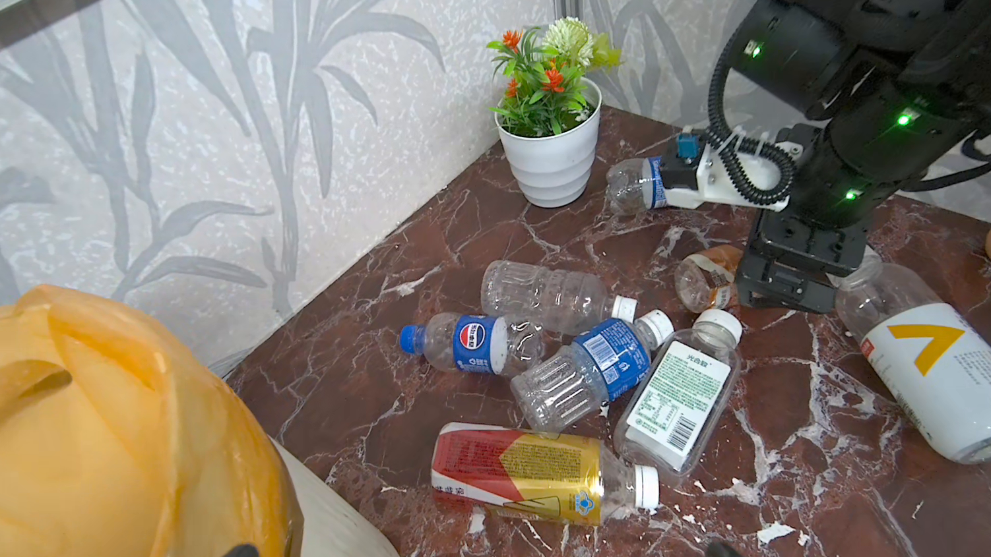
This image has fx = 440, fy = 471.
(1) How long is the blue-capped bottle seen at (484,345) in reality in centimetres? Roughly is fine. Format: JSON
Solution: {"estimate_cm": 16}
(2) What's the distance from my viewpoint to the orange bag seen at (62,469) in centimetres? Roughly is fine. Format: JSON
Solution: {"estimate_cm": 28}
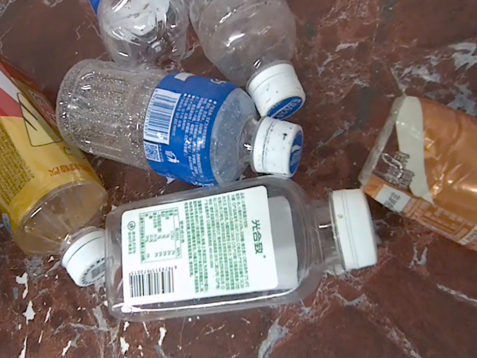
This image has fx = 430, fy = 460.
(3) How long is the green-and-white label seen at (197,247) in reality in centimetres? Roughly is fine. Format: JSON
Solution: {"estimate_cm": 9}
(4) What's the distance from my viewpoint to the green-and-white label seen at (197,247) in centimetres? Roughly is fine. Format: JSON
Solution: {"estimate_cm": 25}
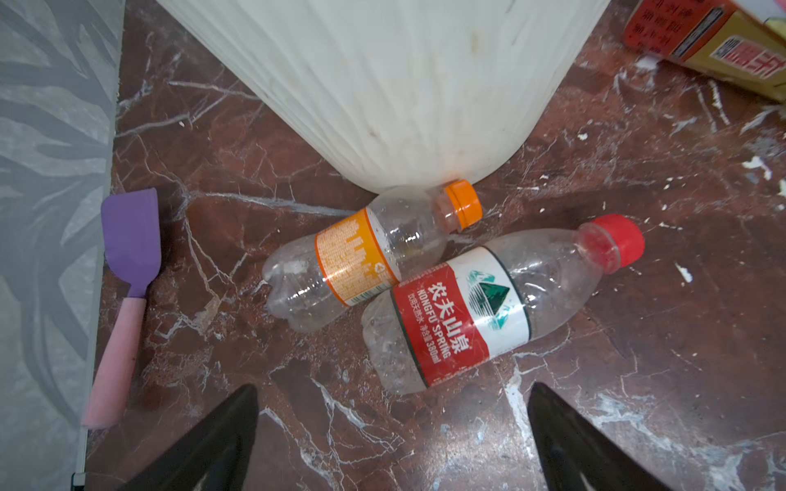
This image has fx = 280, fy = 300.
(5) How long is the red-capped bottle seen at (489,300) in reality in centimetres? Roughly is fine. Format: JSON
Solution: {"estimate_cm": 18}
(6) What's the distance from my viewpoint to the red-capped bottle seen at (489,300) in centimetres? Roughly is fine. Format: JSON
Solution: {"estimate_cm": 15}
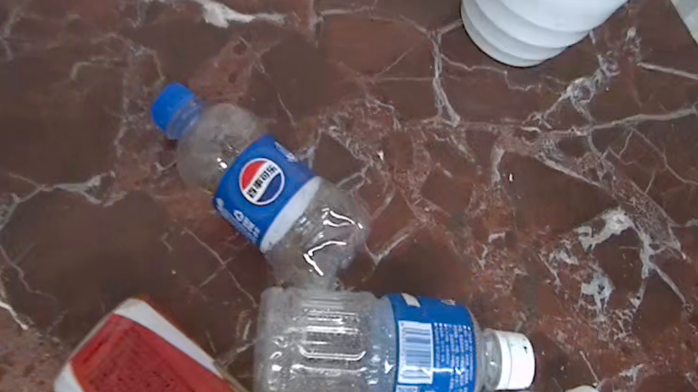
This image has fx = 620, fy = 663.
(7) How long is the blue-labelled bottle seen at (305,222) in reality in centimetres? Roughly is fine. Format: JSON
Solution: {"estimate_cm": 16}
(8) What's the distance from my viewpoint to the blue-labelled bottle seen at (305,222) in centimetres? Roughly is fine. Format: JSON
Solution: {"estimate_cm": 36}
